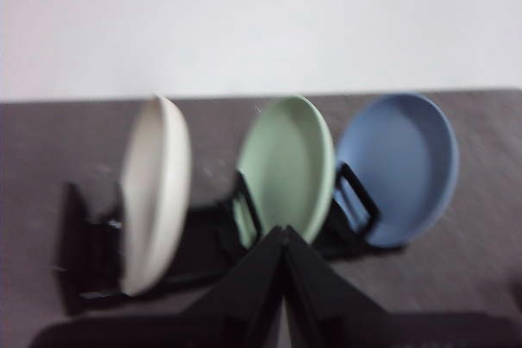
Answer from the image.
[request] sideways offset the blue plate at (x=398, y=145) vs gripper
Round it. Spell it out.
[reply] fifteen centimetres right
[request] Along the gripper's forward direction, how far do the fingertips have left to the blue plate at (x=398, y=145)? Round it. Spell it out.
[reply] thirty-nine centimetres
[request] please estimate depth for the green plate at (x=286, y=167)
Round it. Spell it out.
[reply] forty-seven centimetres
